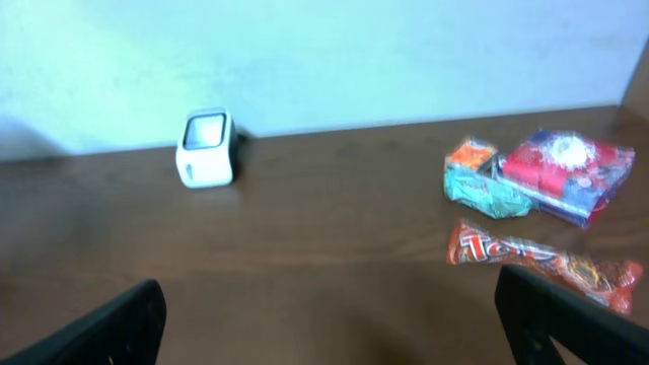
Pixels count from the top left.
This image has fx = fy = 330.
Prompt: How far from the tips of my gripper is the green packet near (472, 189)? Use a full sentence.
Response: Distance from the claw tips to the green packet near (472, 189) is estimated at 406 millimeters.

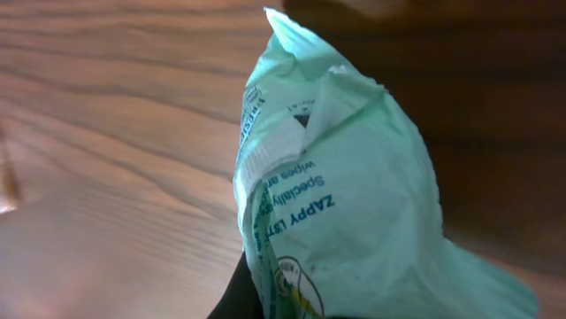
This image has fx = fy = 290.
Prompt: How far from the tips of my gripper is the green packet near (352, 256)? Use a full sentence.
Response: Distance from the claw tips to the green packet near (352, 256) is estimated at 42 millimeters.

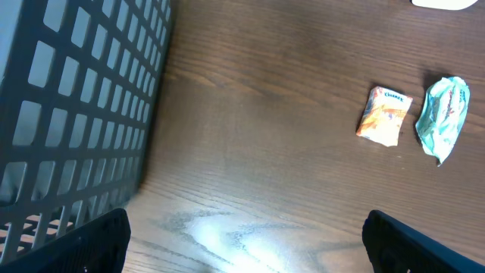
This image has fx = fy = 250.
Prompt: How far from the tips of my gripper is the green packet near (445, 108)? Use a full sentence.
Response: Distance from the claw tips to the green packet near (445, 108) is estimated at 368 millimeters.

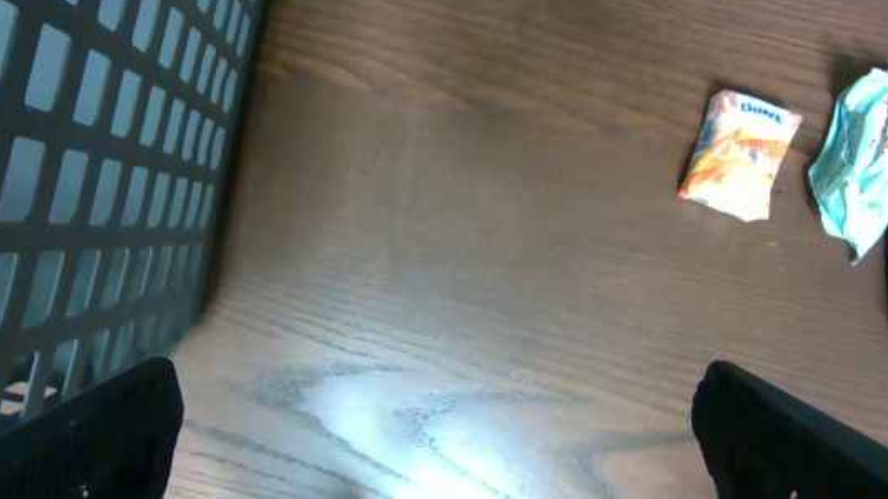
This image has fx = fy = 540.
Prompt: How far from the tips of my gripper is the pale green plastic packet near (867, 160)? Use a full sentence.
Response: Distance from the claw tips to the pale green plastic packet near (867, 160) is estimated at 358 millimeters.

